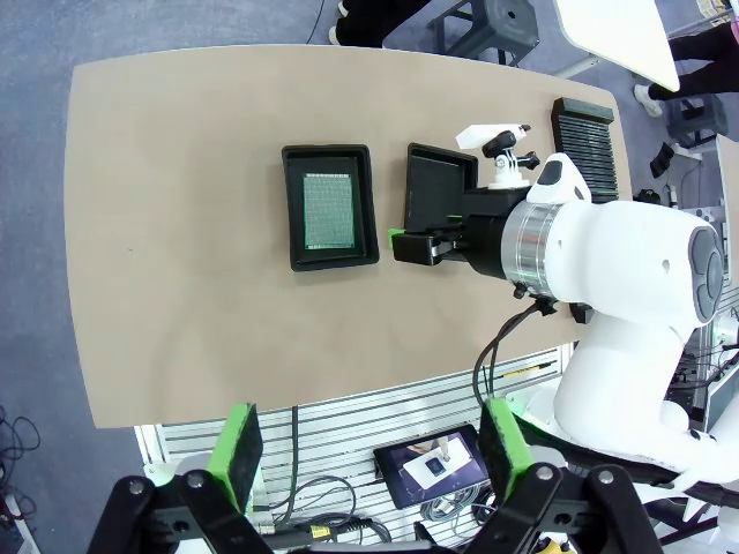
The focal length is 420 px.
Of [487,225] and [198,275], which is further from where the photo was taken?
[198,275]

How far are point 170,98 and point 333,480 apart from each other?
794 mm

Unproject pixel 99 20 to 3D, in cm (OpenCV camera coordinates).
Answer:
(-107.9, -104.8, 116.3)

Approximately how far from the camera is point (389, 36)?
1.59m

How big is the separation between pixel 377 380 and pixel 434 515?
18.28 inches

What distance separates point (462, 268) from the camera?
733 mm

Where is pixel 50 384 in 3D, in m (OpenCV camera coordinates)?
(-1.194, 0.385, 1.191)

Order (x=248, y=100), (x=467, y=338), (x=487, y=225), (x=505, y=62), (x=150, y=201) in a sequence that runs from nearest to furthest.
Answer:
(x=487, y=225), (x=150, y=201), (x=248, y=100), (x=467, y=338), (x=505, y=62)

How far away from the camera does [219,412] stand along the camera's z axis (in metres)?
0.61

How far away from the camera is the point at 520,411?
0.94 metres

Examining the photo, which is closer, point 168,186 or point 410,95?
point 168,186

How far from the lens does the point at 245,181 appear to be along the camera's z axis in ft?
1.99

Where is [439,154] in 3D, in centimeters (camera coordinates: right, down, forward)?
(12.0, -22.0, 68.5)

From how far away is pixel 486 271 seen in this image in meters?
0.40

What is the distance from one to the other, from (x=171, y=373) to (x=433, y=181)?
0.54 meters

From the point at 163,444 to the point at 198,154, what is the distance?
55.0cm

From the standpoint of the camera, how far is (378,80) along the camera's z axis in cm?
66.7

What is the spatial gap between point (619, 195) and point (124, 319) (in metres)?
1.06

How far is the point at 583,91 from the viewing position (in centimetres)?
82.8

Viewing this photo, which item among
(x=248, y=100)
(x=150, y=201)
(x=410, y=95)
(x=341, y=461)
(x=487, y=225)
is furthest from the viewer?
(x=341, y=461)

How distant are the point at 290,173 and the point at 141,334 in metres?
0.34

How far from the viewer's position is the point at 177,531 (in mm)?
102
